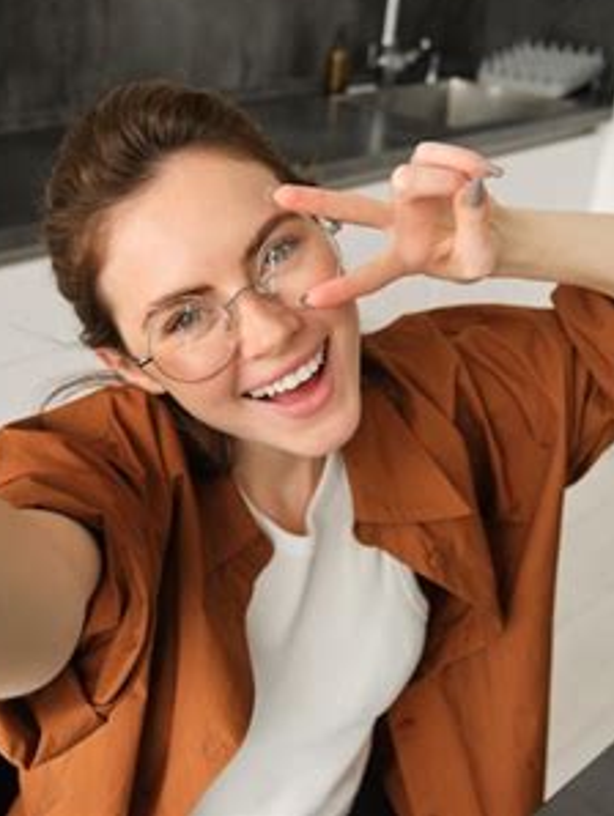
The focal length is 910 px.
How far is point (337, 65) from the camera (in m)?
2.822
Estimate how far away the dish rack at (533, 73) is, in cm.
284.8
